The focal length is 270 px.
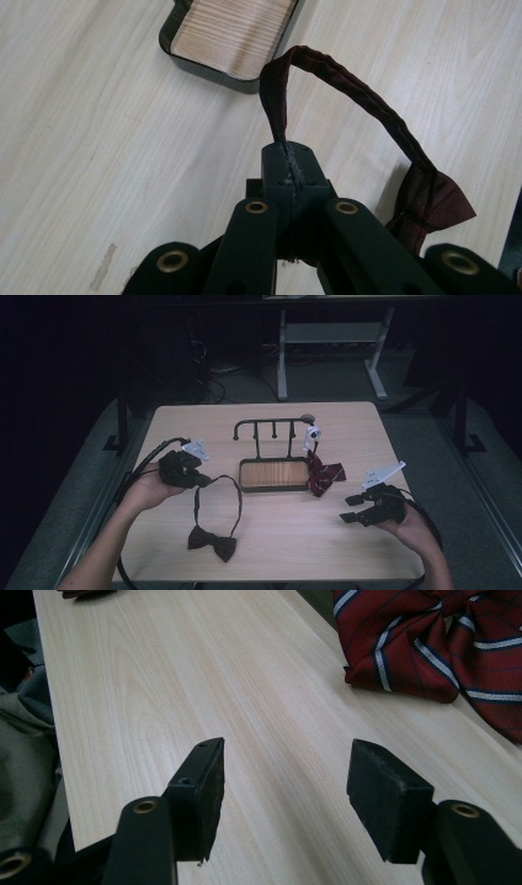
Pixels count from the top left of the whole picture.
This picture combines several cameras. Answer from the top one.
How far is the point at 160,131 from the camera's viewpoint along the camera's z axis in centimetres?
23.9

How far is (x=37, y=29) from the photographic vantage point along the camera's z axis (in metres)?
0.263

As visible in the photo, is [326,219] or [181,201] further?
[181,201]

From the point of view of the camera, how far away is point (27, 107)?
0.249 meters

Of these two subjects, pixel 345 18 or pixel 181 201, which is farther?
pixel 345 18

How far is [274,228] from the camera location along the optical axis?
6.4 centimetres

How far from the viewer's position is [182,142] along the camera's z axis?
9.30 inches

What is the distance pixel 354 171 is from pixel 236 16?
17.5cm

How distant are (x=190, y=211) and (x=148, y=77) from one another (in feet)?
0.426

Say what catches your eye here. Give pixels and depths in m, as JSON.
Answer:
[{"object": "tabletop", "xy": [93, 136], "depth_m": 0.241}, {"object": "bow", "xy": [430, 201], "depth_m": 0.200}]

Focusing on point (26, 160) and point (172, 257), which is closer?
point (172, 257)

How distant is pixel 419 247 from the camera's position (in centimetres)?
20.1

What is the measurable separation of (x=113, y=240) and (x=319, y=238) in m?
0.208

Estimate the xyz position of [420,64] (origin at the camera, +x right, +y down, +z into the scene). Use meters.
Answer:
(0.143, -0.075, 0.239)

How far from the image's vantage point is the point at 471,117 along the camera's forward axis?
22.8 cm

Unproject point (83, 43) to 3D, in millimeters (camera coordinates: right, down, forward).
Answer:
(-174, -102, 258)

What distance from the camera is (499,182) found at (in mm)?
218

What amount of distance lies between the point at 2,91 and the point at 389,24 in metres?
0.371
